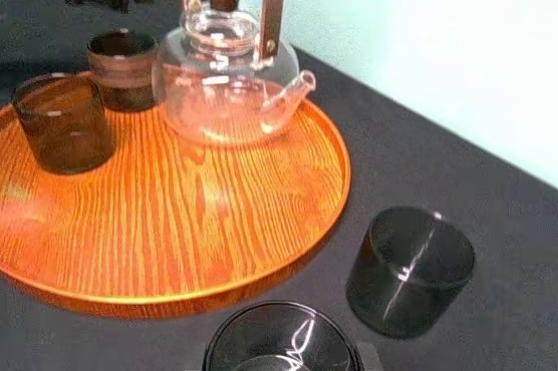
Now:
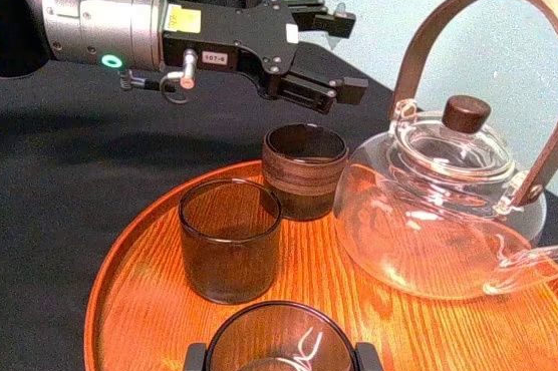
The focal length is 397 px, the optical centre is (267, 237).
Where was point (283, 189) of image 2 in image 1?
[110, 85]
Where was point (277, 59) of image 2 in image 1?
out of view
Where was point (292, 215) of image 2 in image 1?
[123, 106]
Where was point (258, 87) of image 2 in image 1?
out of view
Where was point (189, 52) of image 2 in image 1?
out of view
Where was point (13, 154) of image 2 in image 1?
out of view
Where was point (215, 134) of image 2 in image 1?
[51, 57]
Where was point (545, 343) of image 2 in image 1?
[311, 160]
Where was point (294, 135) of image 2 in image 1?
[110, 39]
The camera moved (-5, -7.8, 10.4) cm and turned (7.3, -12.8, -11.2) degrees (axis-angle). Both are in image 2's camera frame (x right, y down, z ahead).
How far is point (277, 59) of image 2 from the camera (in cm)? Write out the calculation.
Match in image 1: out of view, so can't triangulate
Depth ≈ 27.9 cm
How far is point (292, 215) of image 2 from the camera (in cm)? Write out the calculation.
Match in image 1: (123, 106)
Lens distortion: small
Corrected for the turn = (123, 106) rotated by (-7.3, 12.8, 11.2) degrees = (241, 150)
Parallax in y = 150 − 215 = -65 px
Pixels from centre = 150 − 237 = -87 px
Depth = (focal length × move down − pixels from centre × move ahead) / parallax = (397 × (-7.8) − (-87) × 10.4) / (-65) = (-3096.6 − (-904.8)) / (-65) = -2191.8 / (-65) = 33.7 cm
